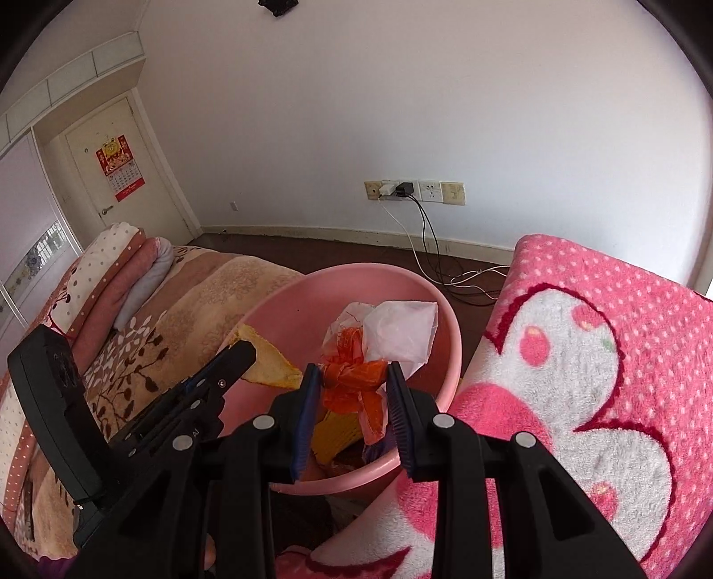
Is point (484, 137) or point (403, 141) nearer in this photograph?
point (484, 137)

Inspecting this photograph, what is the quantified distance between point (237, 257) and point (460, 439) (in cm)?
42.5

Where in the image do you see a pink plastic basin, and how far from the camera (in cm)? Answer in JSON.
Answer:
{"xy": [446, 339], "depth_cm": 18.4}

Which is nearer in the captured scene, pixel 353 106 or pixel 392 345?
pixel 392 345

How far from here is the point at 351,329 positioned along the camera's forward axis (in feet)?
0.420

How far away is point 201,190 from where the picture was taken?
2060mm

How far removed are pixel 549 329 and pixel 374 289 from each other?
6.68 inches

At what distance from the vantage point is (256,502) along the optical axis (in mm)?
46

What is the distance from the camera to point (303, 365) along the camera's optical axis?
0.321 meters

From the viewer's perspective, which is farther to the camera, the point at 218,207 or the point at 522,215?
the point at 218,207

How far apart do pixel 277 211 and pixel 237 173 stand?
0.422m

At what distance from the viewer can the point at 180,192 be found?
2.346 meters

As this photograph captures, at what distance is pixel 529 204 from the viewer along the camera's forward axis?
0.718m

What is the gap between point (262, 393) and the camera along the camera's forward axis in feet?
0.896

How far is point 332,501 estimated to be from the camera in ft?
1.105

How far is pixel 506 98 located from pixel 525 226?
0.436 meters

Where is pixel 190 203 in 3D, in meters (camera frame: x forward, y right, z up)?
(2.419, -1.754, 1.058)

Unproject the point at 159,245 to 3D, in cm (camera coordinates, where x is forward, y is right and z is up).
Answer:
(42.7, -38.0, 11.1)

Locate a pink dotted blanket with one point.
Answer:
[602,379]
